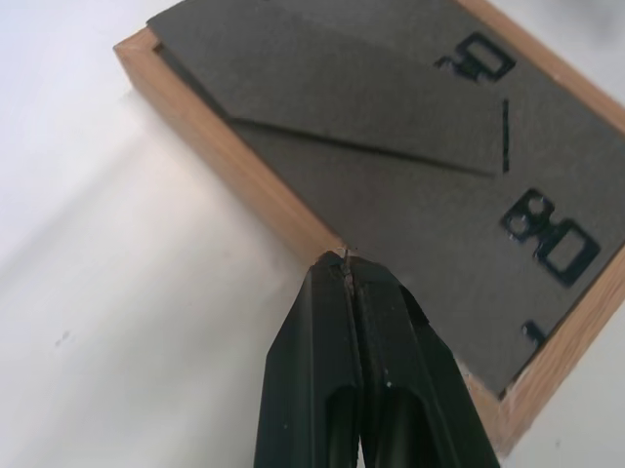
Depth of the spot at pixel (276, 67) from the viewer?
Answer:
~12.7 cm.
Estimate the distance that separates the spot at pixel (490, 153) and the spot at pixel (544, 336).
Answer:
~6.4 cm.
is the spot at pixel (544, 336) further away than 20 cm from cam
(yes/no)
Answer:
No.
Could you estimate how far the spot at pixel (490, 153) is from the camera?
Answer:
~13.5 cm.
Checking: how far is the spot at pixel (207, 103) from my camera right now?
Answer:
~12.6 cm.
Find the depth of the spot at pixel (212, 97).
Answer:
~12.4 cm.
